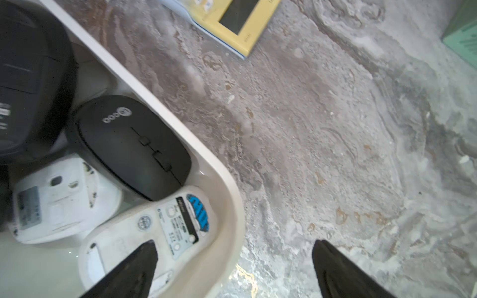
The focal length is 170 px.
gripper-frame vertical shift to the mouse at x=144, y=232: 25 mm down.
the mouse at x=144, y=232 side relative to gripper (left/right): Left.
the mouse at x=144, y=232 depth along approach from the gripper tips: 30 mm.
